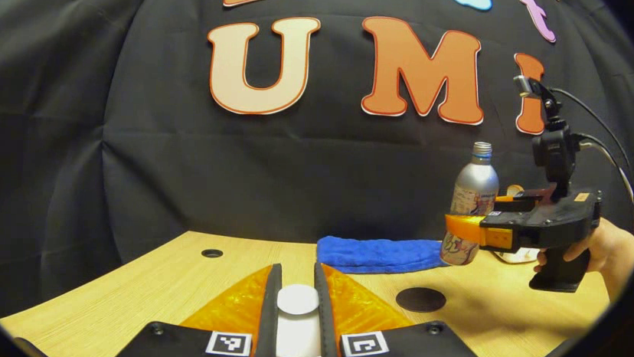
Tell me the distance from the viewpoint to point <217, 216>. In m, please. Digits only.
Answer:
0.674
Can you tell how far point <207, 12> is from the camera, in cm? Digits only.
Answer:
54.2
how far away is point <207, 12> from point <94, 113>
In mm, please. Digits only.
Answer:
498
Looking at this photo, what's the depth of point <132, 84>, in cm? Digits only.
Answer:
53.1
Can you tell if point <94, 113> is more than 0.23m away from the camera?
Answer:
Yes.
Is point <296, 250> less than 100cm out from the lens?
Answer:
Yes.
